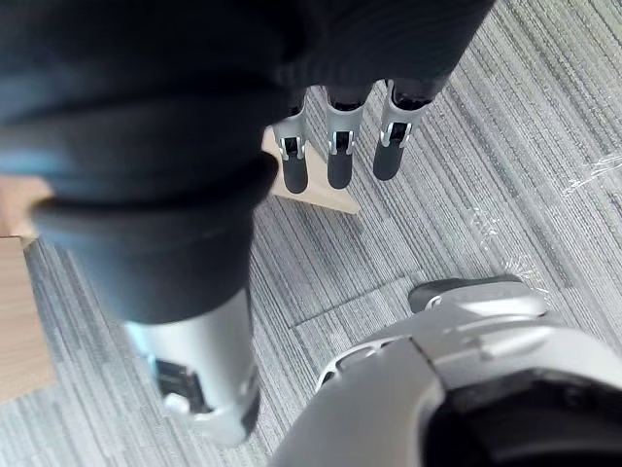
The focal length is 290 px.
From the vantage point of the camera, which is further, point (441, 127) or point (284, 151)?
point (441, 127)

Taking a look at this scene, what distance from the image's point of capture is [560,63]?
1.574 feet

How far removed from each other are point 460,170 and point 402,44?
0.55 metres

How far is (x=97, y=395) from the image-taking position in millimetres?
926

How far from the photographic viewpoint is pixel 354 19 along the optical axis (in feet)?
0.19

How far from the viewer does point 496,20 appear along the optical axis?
506 millimetres

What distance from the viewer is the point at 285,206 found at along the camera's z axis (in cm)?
66.5

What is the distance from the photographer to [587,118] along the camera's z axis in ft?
1.55

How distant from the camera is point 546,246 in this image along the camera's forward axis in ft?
1.65

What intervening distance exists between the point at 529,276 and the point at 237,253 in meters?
0.61

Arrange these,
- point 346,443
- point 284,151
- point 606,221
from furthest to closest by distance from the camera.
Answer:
point 606,221
point 284,151
point 346,443

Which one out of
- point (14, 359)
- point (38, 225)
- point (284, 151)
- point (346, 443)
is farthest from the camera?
point (14, 359)

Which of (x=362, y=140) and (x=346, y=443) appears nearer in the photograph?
(x=346, y=443)

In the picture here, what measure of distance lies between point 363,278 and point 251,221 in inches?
22.34

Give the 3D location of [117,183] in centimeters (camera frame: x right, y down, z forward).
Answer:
(-3.2, -1.1, 5.2)

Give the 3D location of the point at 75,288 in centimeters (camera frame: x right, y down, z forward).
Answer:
(-71.5, 13.4, 92.9)

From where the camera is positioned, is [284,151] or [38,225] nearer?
[38,225]

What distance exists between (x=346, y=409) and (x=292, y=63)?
0.344 ft

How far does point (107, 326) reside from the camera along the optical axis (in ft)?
2.92

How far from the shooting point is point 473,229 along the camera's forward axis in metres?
0.54

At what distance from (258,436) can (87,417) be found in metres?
0.63

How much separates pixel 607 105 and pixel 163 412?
117.9 cm

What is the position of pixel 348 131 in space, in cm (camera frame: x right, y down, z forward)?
(2.7, -6.6, 17.2)
